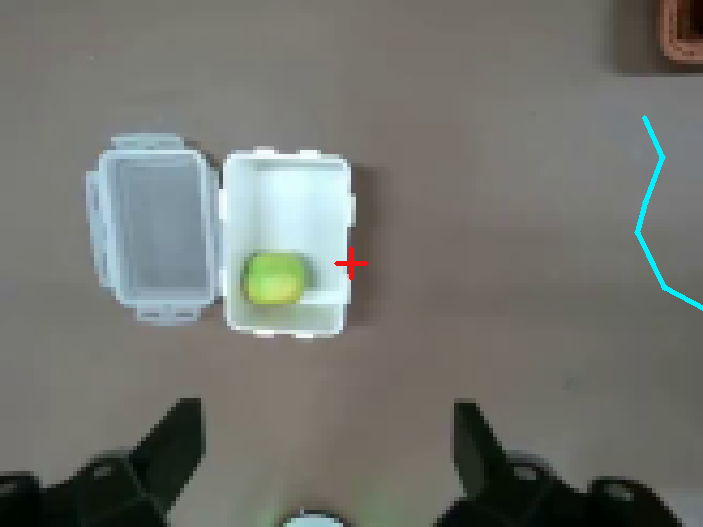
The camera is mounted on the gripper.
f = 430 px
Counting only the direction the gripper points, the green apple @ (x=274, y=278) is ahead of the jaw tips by thirty-eight centimetres.
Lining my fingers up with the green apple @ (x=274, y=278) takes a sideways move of ten centimetres left.
